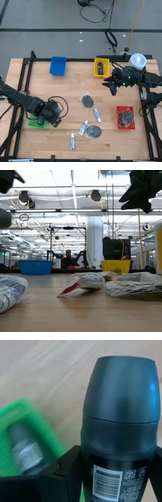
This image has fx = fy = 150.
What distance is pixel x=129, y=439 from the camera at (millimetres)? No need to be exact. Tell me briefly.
I'd estimate 73 millimetres.
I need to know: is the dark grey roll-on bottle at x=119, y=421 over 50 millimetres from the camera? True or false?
True.
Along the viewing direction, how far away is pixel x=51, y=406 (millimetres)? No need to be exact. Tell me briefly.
Estimated at 210 millimetres.
